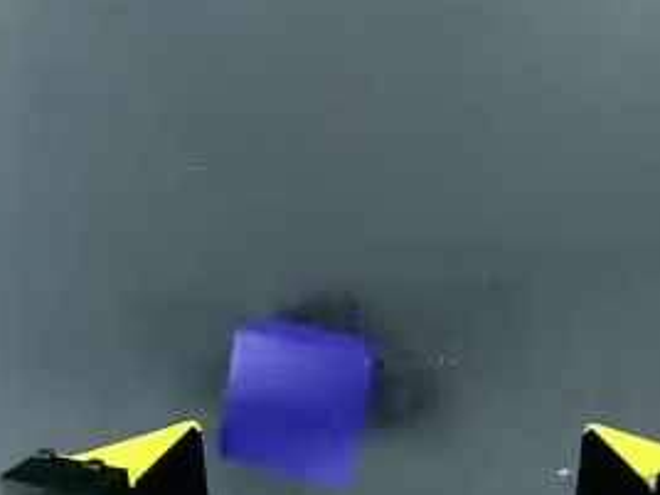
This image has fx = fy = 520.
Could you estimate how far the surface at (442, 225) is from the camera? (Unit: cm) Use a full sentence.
The surface at (442, 225) has a depth from the camera of 13.4 cm.
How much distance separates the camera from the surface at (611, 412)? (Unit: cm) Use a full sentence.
The surface at (611, 412) lies at roughly 12.4 cm from the camera.
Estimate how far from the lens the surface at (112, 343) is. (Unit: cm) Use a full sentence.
The z-distance from the camera to the surface at (112, 343) is 14.7 cm.
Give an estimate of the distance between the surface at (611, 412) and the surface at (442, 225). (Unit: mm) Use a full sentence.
The segment joining the surface at (611, 412) and the surface at (442, 225) has a length of 72 mm.
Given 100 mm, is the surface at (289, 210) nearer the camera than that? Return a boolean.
false
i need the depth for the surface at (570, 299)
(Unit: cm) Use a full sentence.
Relative to the camera, the surface at (570, 299) sits at a depth of 12.8 cm.
